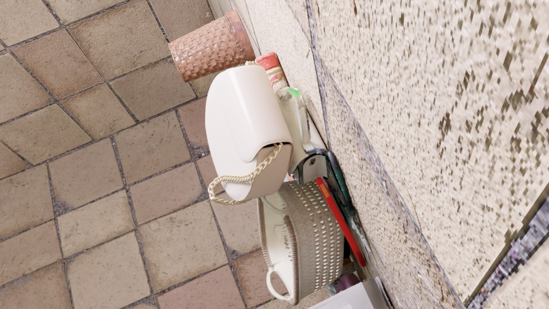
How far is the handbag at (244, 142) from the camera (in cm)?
86.1
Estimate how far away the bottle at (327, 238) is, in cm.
113.2
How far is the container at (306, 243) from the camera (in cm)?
102.1
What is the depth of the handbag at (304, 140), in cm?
84.6
